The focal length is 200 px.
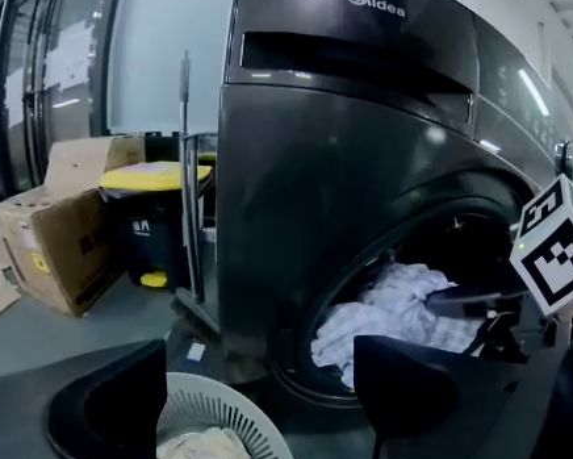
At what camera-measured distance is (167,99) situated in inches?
39.92

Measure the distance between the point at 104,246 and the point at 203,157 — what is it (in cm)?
106.9

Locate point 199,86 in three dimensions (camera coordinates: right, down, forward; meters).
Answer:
(-0.502, -0.890, 1.007)

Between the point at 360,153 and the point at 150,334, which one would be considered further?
the point at 150,334

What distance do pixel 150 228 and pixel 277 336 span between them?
689 mm

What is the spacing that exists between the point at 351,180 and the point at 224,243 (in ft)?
0.381

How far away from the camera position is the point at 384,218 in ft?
0.557

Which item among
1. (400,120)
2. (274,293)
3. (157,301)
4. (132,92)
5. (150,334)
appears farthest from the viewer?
(132,92)

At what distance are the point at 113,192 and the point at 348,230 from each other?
775 millimetres

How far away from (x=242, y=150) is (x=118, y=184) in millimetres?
698

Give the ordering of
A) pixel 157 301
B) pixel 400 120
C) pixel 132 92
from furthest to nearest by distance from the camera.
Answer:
pixel 132 92 > pixel 157 301 > pixel 400 120

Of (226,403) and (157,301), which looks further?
(157,301)

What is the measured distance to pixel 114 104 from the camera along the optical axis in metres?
0.950

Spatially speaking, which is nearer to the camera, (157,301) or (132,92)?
(157,301)

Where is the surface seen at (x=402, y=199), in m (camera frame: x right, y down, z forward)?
(0.097, -0.026, 0.158)

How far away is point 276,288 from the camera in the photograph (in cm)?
18.8

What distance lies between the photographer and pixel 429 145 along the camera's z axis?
13.6 centimetres

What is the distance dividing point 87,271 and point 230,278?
88.3 cm

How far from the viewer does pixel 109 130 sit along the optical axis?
1.008 metres

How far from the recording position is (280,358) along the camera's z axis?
25.3 cm

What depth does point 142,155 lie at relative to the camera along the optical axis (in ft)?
2.986

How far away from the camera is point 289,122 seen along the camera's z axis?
0.131 m

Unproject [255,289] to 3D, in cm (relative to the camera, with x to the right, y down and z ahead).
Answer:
(-3.0, 6.0, 18.9)
